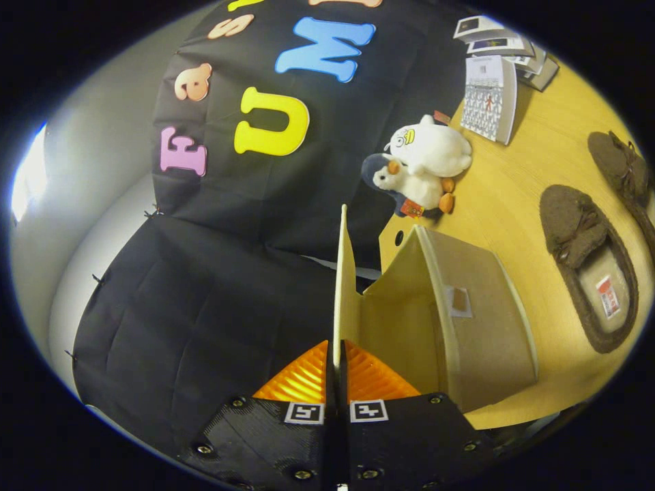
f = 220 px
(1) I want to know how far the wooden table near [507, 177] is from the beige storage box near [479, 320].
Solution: 31.6 cm
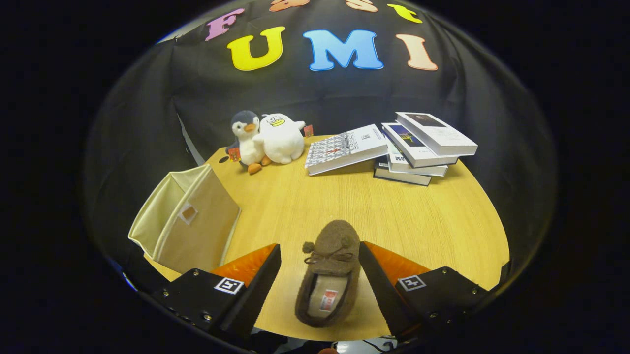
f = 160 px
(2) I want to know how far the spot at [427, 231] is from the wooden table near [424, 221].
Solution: 2.9 cm
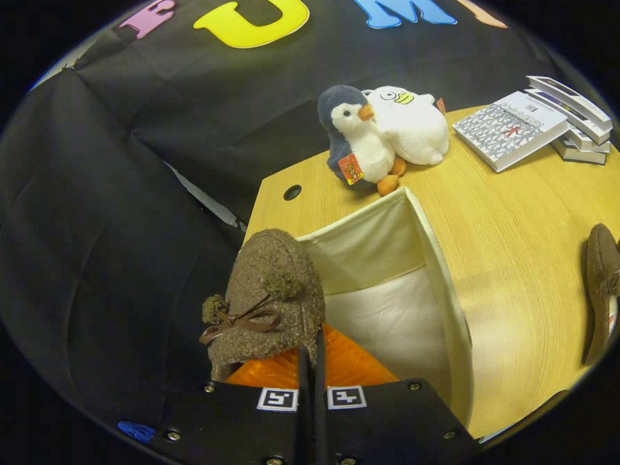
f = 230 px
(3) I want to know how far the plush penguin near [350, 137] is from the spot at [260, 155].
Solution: 49.5 cm
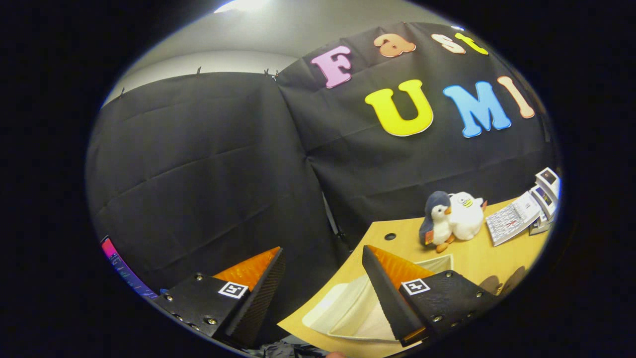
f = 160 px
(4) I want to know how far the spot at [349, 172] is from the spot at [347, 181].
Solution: 6.9 cm
